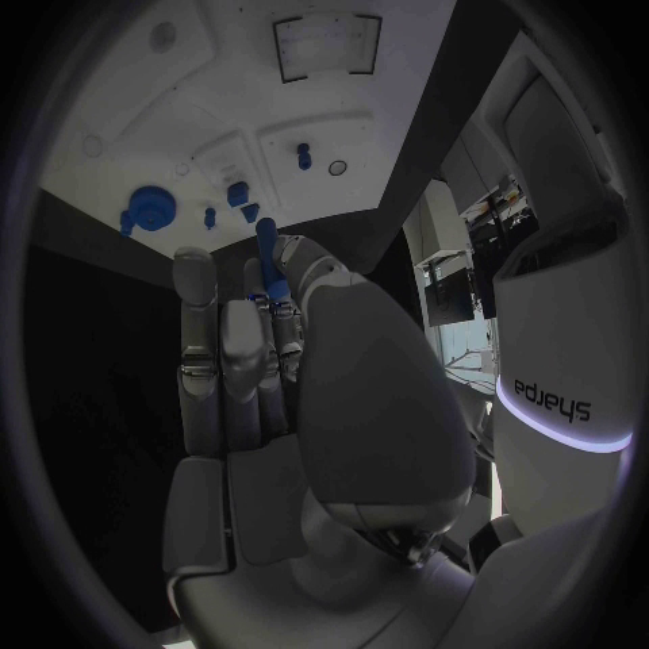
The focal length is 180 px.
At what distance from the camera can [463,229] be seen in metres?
1.167

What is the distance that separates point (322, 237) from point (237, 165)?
22.5 cm

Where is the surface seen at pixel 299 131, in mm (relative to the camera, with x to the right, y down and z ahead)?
(-19, -143, 133)

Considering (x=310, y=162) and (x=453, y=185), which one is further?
(x=453, y=185)

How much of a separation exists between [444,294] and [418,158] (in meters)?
1.553

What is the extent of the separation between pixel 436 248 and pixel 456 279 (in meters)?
0.314

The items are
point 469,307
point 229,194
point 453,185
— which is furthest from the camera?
point 469,307

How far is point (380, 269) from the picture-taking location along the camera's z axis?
1.300 m

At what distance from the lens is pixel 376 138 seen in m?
0.156

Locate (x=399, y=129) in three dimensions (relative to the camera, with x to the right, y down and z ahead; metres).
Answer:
(0.087, -0.170, 0.143)

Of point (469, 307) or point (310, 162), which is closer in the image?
point (310, 162)

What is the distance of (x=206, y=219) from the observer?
7.12 inches

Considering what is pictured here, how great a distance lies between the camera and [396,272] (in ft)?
4.355

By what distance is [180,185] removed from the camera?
14.5cm

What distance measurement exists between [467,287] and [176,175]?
5.513 ft

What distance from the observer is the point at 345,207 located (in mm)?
272

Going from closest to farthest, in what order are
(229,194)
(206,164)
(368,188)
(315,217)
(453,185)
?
(206,164) < (229,194) < (368,188) < (315,217) < (453,185)

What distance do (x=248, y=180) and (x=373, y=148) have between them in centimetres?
14.7

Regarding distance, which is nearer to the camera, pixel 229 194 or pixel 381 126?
pixel 381 126

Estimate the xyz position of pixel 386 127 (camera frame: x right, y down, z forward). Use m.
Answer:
(0.070, -0.167, 0.143)

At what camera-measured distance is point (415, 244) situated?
1.320 metres

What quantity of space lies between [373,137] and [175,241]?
30.2cm

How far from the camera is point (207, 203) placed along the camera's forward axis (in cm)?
18.6
